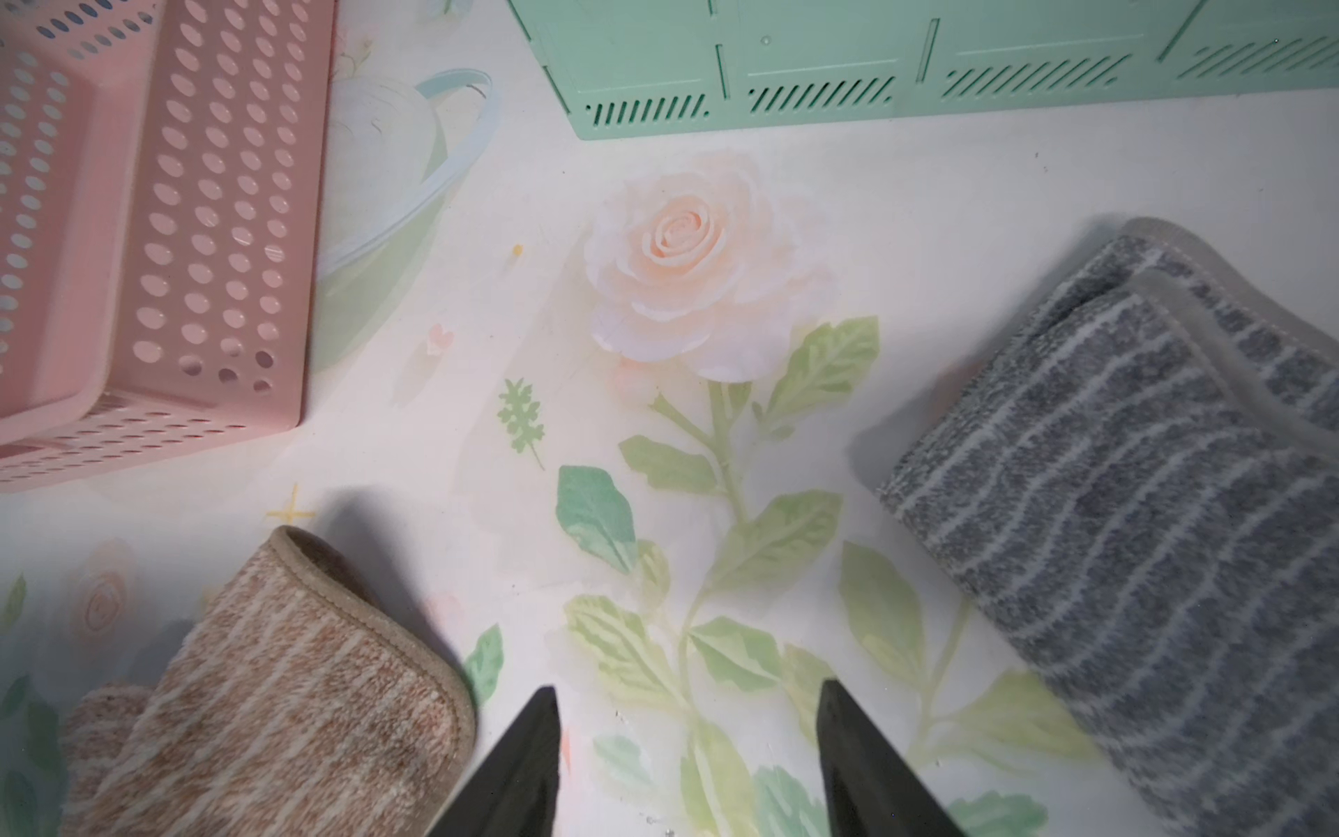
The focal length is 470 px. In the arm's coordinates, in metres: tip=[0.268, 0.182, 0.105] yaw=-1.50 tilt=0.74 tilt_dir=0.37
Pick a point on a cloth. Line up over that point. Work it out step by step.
Cloth: at (1118, 492)
Spot straight below the gripper: (739, 627)
Gap right in the image ≈ 0.124 m
Gap up in the image ≈ 0.044 m
Image right, in the arm's axes = (cos(yaw), sin(yaw)) = (cos(-1.50), sin(-1.50)) = (0.071, -0.997)
Image up, in the arm's axes = (-sin(yaw), cos(yaw)) = (0.997, 0.071)
Move = gap right * image right + gap up * image up = 0.124 * (0.071, -0.997) + 0.044 * (0.997, 0.071) = (0.053, -0.121) m
Goal = tip + move = (0.268, 0.182) + (0.053, -0.121) = (0.321, 0.061) m
Length of the move = sqrt(0.053^2 + (-0.121)^2) = 0.132 m
Already lined up (within 0.02 m)? 0.132 >= 0.02, so no
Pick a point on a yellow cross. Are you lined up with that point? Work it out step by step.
Yellow cross: at (290, 510)
Spot straight below the gripper: (739, 627)
Gap right in the image ≈ -0.238 m
Gap up in the image ≈ 0.046 m
Image right, in the arm's axes = (cos(yaw), sin(yaw)) = (cos(-1.50), sin(-1.50)) = (0.071, -0.997)
Image up, in the arm's axes = (-sin(yaw), cos(yaw)) = (0.997, 0.071)
Move = gap right * image right + gap up * image up = -0.238 * (0.071, -0.997) + 0.046 * (0.997, 0.071) = (0.029, 0.241) m
Goal = tip + move = (0.268, 0.182) + (0.029, 0.241) = (0.297, 0.423) m
Length of the move = sqrt(0.029^2 + 0.241^2) = 0.243 m
Lined up (within 0.02 m)? 0.243 >= 0.02, so no
